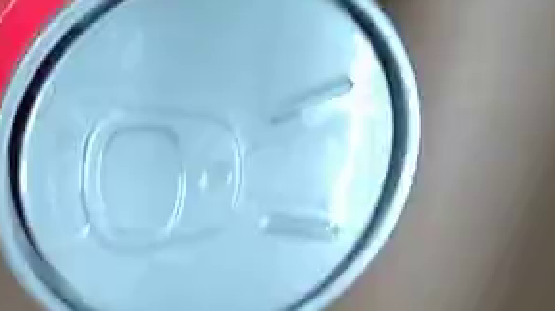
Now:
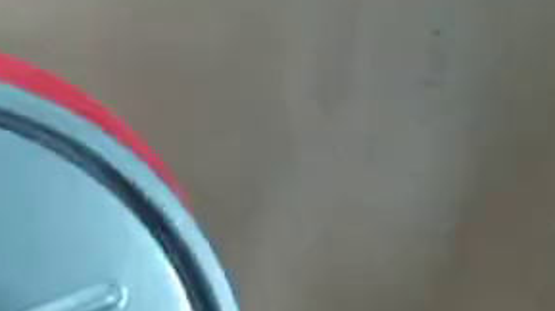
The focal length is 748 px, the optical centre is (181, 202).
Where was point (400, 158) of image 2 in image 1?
out of view
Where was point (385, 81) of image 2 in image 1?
out of view
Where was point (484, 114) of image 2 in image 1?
out of view
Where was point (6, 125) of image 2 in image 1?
out of view
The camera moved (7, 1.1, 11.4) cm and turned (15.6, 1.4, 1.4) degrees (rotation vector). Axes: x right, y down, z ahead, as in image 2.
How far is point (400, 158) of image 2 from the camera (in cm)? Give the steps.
Same point in image 1: out of view, so can't triangulate
Depth by eye ≈ 42.3 cm
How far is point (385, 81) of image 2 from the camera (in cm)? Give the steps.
Same point in image 1: out of view, so can't triangulate
Depth by eye ≈ 41.3 cm
